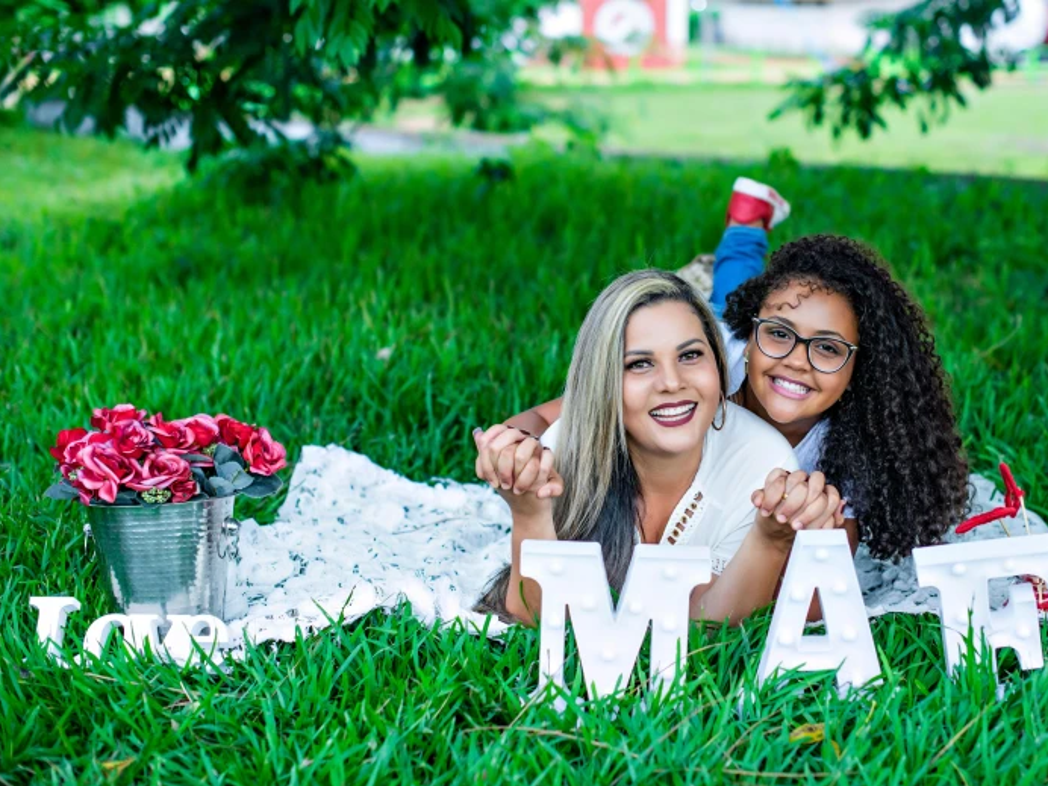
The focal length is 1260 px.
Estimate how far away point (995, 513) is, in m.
2.646
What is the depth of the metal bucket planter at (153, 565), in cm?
256.6
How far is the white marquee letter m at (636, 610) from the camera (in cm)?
237.1
